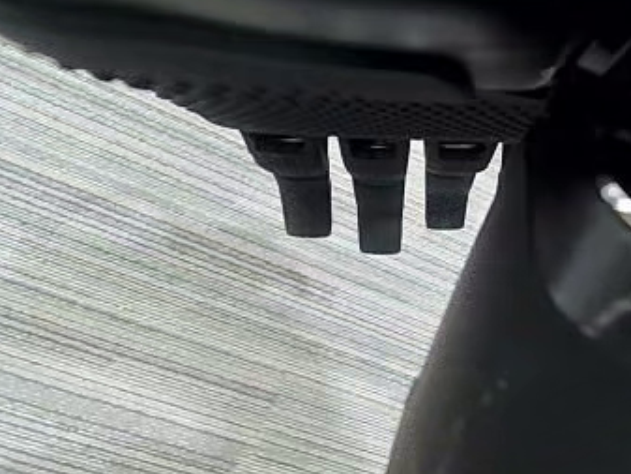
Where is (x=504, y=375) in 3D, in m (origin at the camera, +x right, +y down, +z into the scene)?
(0.021, 0.016, 0.061)

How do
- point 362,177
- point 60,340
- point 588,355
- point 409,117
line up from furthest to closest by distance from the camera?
point 60,340, point 362,177, point 409,117, point 588,355

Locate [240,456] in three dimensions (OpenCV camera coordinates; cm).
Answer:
(-7.0, 21.6, 59.1)

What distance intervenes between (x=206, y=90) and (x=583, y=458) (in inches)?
2.48

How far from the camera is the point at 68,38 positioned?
68mm

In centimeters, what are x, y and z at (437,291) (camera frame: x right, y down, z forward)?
(14.6, 6.6, 67.4)

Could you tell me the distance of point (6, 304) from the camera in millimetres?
595

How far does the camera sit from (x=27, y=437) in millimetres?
567

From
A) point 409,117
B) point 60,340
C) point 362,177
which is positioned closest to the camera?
point 409,117

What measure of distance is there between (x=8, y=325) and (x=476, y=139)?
1.949ft

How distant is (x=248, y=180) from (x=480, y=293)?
612 millimetres

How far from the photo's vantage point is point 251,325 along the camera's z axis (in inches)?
24.63

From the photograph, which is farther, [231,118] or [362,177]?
[362,177]

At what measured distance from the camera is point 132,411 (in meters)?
0.587

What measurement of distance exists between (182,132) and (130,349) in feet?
0.767

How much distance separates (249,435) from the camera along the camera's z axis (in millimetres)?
597

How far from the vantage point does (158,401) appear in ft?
1.944

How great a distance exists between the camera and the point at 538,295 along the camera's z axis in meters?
0.057

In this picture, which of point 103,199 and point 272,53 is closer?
point 272,53

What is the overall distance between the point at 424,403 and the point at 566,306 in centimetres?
2.7

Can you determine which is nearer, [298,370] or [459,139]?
[459,139]

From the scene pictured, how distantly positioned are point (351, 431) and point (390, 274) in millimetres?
179

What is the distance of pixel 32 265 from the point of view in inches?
23.94
